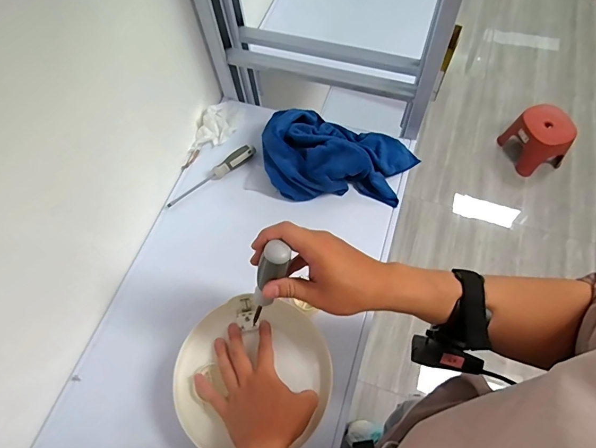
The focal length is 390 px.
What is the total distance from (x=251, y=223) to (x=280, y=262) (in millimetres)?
336

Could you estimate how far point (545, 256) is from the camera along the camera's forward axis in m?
1.683

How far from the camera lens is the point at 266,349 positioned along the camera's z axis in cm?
51.8

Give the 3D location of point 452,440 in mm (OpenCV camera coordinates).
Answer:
(127, 177, 318)

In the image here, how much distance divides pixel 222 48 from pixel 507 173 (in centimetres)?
166.9

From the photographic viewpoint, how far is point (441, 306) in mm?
386

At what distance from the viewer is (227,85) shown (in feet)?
2.580

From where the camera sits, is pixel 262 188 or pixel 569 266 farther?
pixel 569 266

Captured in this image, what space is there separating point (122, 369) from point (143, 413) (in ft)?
0.241

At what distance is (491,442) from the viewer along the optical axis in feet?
0.932

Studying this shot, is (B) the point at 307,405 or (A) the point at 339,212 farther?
(A) the point at 339,212

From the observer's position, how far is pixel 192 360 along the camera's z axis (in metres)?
0.541

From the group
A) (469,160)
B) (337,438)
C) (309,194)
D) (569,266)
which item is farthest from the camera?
(469,160)

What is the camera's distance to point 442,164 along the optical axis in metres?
2.054

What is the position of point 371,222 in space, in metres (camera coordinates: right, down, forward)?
(0.135, -0.003, 0.702)

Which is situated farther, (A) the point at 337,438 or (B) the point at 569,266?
(B) the point at 569,266

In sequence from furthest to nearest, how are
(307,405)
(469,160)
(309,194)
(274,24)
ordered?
(469,160) > (274,24) > (309,194) > (307,405)

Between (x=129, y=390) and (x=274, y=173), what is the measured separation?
40.4 cm

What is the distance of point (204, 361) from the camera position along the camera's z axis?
54.3 cm

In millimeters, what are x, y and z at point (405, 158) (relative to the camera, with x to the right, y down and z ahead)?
(197, -120, 702)

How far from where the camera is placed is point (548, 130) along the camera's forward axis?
67.64 inches

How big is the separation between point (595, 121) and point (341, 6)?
1.587 metres

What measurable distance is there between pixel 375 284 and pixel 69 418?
1.567ft
